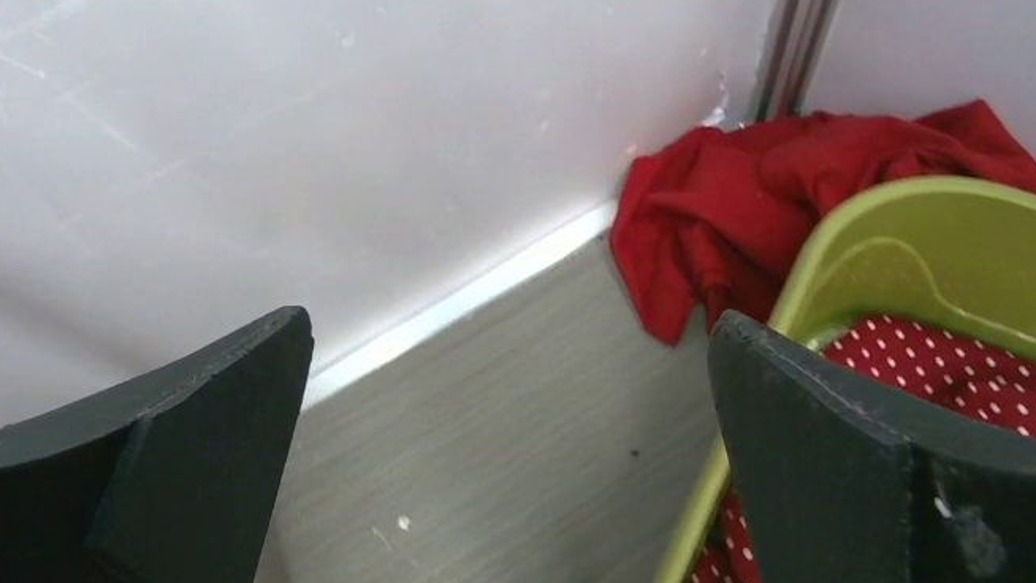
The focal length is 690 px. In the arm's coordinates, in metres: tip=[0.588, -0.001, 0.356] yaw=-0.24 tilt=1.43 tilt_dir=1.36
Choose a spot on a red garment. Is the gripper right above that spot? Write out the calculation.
Red garment: pixel (933, 363)
Spot straight below the gripper: (598, 542)
Error right in the picture ≈ 0.207 m
Error up in the picture ≈ 0.086 m
Picture right, in the arm's axes = (cos(yaw), sin(yaw)) = (cos(-0.24), sin(-0.24)) = (0.971, -0.238)
Picture up, in the arm's axes = (-sin(yaw), cos(yaw)) = (0.238, 0.971)
Move = error right × picture right + error up × picture up = 0.207 × (0.971, -0.238) + 0.086 × (0.238, 0.971) = (0.221, 0.034) m
Goal = tip + move = (0.588, -0.001) + (0.221, 0.034) = (0.809, 0.033) m
Length of the move = √(0.221² + 0.034²) = 0.224 m
Lined up (within 0.02 m)? 0.224 ≥ 0.02, so no
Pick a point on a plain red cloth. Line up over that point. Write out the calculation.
Plain red cloth: pixel (729, 197)
Spot straight below the gripper: (598, 542)
Error right in the picture ≈ 0.106 m
Error up in the picture ≈ 0.205 m
Picture right, in the arm's axes = (cos(yaw), sin(yaw)) = (cos(-0.24), sin(-0.24)) = (0.971, -0.238)
Picture up, in the arm's axes = (-sin(yaw), cos(yaw)) = (0.238, 0.971)
Move = error right × picture right + error up × picture up = 0.106 × (0.971, -0.238) + 0.205 × (0.238, 0.971) = (0.152, 0.174) m
Goal = tip + move = (0.588, -0.001) + (0.152, 0.174) = (0.740, 0.173) m
Length of the move = √(0.152² + 0.174²) = 0.231 m
Lined up before the move (within 0.02 m)? 0.231 ≥ 0.02, so no
